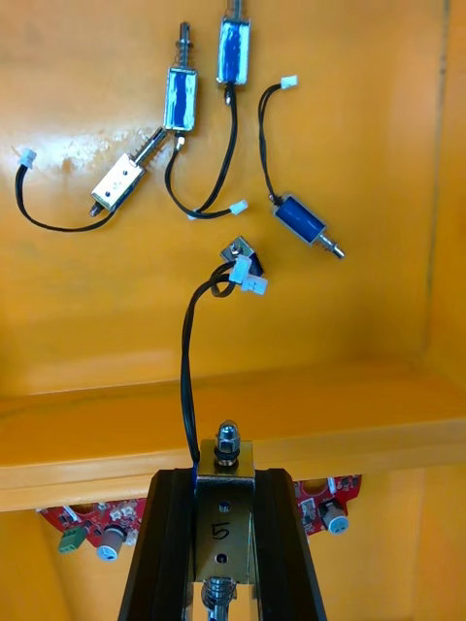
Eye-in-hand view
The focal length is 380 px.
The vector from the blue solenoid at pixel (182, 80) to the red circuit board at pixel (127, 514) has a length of 282 millimeters.
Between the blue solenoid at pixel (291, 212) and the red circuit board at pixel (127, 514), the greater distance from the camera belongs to the red circuit board.
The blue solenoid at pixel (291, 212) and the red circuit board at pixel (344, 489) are 214 millimeters apart.
